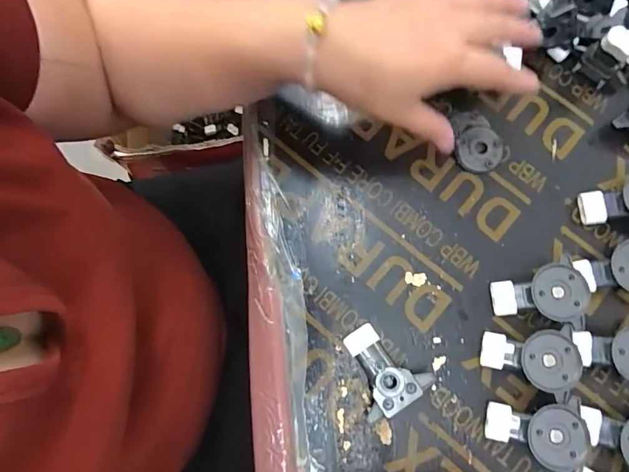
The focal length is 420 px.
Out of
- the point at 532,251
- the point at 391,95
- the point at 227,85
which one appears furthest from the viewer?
the point at 532,251

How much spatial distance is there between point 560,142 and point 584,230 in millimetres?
81

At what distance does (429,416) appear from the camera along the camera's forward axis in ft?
1.050

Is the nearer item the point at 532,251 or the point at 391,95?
the point at 391,95

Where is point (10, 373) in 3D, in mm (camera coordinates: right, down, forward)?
(-129, 59, 187)

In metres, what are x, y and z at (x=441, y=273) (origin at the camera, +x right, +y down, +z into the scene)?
(0.107, 0.031, 0.348)

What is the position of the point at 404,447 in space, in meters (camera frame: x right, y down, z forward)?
(0.070, 0.163, 0.316)

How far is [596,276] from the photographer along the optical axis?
1.077 ft

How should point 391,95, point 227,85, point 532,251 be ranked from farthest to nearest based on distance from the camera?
point 532,251 → point 227,85 → point 391,95

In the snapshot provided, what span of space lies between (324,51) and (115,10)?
17.7 cm

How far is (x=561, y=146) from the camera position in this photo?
0.366 m

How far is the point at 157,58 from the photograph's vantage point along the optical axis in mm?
323

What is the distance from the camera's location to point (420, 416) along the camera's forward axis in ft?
1.049

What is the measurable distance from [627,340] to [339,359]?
0.218m

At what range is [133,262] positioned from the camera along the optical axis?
281 millimetres

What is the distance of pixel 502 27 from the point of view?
0.295 meters

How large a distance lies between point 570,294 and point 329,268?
0.188m

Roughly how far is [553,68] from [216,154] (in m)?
0.407

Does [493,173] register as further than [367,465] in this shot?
Yes

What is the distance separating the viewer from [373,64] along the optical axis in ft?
0.890

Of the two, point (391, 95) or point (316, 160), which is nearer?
point (391, 95)

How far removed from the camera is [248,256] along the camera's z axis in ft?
1.170

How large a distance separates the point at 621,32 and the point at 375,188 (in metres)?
0.228
